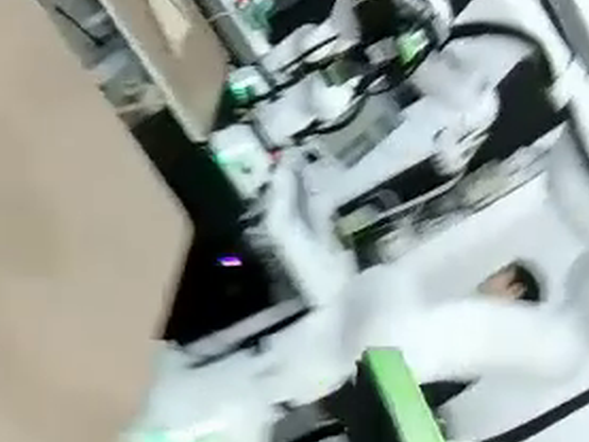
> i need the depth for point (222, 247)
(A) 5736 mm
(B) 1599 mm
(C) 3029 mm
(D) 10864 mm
(C)
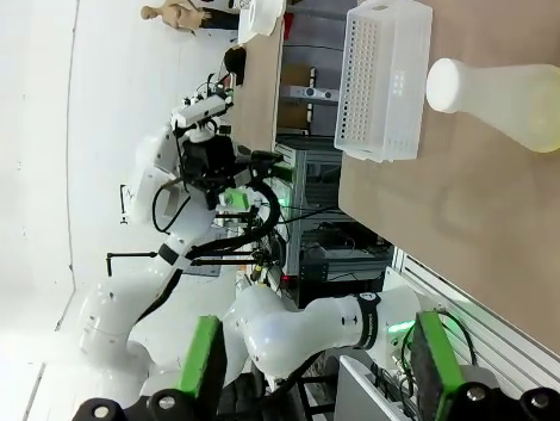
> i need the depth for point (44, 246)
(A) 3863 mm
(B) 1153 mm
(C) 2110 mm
(A)
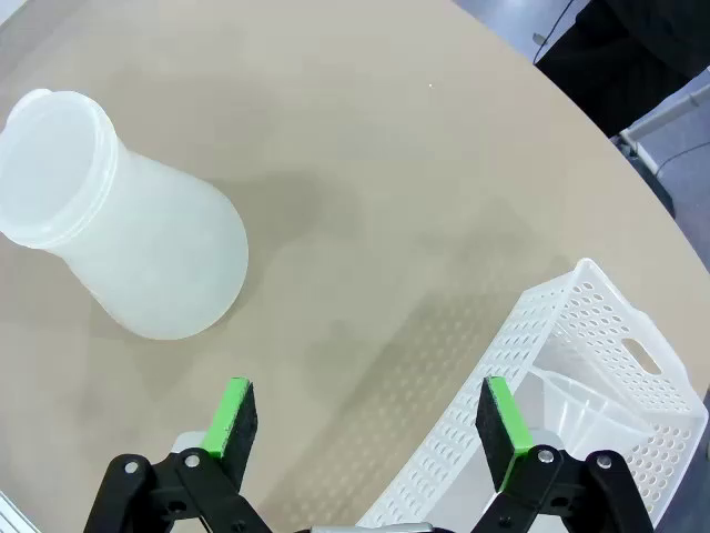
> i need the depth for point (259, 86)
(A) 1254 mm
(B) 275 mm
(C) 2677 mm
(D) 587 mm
(B)
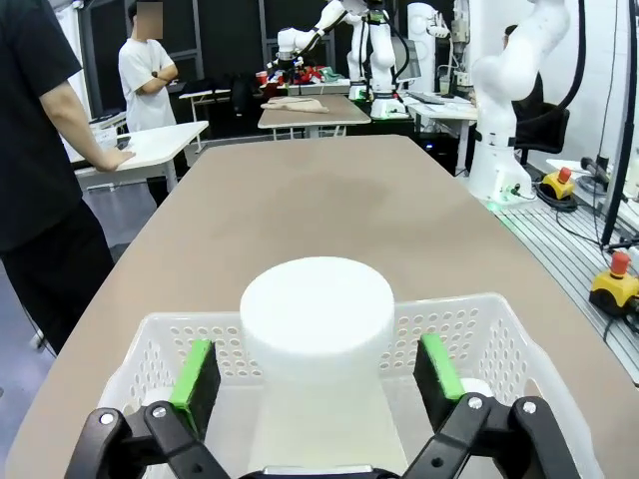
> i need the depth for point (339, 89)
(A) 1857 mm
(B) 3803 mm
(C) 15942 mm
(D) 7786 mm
(B)
